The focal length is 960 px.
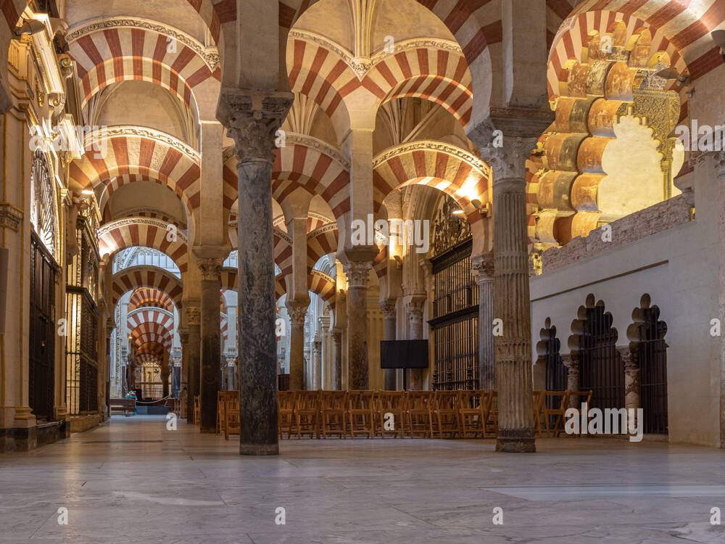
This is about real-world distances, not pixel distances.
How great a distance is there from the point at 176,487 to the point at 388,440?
7885 millimetres

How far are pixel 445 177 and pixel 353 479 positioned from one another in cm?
1311

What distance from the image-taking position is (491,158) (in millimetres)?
10287

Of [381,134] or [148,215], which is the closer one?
[381,134]

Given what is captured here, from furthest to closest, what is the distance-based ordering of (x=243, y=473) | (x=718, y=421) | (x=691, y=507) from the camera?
(x=718, y=421)
(x=243, y=473)
(x=691, y=507)

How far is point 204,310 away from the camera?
17.5 meters

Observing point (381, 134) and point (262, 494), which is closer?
point (262, 494)

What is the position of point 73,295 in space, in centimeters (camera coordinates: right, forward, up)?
(-560, 1877, -46)

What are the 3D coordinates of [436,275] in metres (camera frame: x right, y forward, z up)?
(1.95, 25.11, -0.10)

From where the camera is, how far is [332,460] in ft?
28.1

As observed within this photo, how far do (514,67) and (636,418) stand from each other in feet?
20.1

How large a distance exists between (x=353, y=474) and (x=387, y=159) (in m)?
12.5

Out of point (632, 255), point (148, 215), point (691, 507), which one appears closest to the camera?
point (691, 507)

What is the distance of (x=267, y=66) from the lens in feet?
30.9

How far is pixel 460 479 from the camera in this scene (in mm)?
6408

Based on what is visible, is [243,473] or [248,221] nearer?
[243,473]

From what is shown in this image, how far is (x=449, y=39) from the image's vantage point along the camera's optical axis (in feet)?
49.1

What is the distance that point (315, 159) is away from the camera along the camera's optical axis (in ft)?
60.2

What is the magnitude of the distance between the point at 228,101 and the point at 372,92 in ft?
20.2

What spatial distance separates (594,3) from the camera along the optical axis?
1160 centimetres

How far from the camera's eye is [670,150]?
1747 cm

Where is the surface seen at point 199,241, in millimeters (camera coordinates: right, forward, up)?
(-2843, 16758, 537)

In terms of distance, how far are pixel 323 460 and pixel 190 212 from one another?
11137mm
